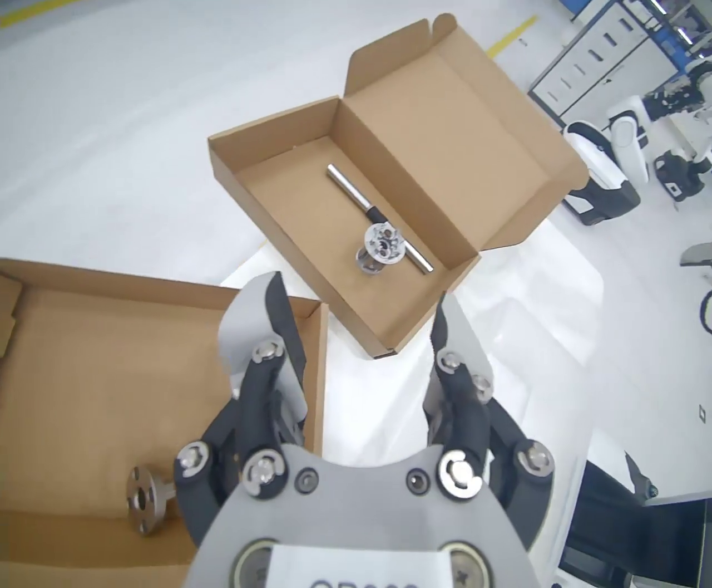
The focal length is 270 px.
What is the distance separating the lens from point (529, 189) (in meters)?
0.422

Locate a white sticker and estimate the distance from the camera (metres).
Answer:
(356,568), 0.046 metres

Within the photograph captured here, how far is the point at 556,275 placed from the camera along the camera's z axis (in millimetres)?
546

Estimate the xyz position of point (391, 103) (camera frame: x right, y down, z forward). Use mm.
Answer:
(64, -298, 403)

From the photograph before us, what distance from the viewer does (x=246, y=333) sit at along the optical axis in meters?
0.097

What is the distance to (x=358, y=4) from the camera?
1.510 meters

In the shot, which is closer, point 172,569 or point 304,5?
point 172,569

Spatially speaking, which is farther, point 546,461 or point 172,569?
point 172,569

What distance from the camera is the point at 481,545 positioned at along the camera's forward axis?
4.9 cm

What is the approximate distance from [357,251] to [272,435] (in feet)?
1.102

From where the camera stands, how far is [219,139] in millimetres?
314

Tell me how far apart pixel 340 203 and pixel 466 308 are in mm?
264

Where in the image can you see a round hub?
(380, 250)

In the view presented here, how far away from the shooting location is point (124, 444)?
0.233 meters

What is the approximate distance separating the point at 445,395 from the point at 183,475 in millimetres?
78

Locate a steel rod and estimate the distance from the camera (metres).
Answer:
[356, 191], 0.403 metres

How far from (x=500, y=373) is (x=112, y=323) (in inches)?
20.39

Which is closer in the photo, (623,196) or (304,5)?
(304,5)

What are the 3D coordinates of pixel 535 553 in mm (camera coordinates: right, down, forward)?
(264, 367, 342)

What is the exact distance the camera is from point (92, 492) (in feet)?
0.692
